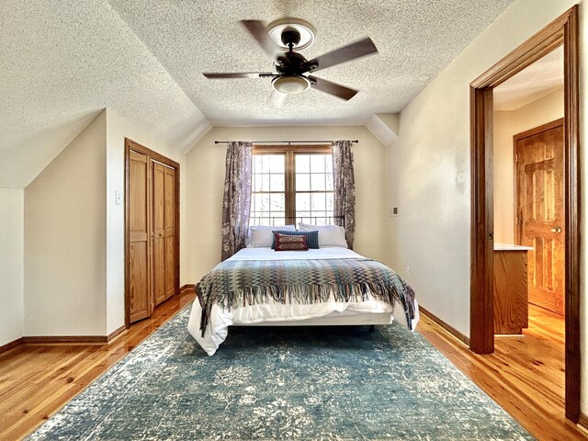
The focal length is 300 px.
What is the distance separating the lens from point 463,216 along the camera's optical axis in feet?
8.51

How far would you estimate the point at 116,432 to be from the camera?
58.3 inches

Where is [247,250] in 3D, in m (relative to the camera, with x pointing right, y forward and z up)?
(-0.60, 3.86, -0.39)

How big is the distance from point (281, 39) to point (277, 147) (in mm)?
2522

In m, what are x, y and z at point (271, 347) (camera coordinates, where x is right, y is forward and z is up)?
(-0.18, 2.45, -1.04)

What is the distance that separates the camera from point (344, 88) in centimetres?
242

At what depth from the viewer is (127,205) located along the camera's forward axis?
2.97 m

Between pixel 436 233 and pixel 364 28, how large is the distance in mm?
2011

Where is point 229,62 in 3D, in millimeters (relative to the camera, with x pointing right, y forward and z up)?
(-594, 2742, 1445)

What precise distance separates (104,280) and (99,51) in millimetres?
1848

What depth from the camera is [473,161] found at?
2.43 metres

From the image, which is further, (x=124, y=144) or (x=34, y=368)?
(x=124, y=144)

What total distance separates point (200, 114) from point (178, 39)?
1.74 metres

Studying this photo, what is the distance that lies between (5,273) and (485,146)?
404 centimetres

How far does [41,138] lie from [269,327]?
252cm

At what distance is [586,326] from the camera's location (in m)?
1.50

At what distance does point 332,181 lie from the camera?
4734 millimetres

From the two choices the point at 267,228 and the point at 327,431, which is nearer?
the point at 327,431

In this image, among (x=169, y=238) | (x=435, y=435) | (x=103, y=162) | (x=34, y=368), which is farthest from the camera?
(x=169, y=238)

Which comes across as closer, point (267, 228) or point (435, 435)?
point (435, 435)

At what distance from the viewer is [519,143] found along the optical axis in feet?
12.4

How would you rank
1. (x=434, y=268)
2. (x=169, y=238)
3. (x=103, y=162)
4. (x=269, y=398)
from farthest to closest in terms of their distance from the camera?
(x=169, y=238)
(x=434, y=268)
(x=103, y=162)
(x=269, y=398)

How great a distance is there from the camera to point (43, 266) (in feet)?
8.60
